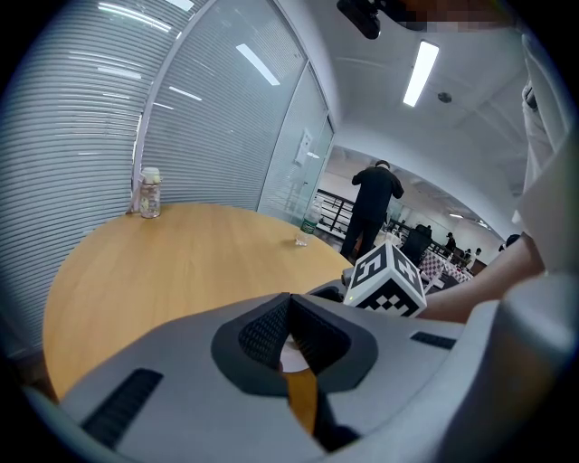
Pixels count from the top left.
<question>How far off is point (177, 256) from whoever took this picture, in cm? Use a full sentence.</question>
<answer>Point (177, 256) is at a depth of 30.4 cm.</answer>
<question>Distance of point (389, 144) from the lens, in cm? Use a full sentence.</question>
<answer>Looking through the camera, point (389, 144) is about 223.1 cm away.</answer>
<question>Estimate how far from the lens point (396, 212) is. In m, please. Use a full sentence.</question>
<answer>Point (396, 212) lies at roughly 3.181 m from the camera.</answer>
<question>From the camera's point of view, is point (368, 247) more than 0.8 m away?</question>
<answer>Yes.</answer>
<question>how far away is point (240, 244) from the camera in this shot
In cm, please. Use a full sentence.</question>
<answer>Point (240, 244) appears at a camera distance of 46.0 cm.</answer>
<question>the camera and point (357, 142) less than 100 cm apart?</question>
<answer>No.</answer>
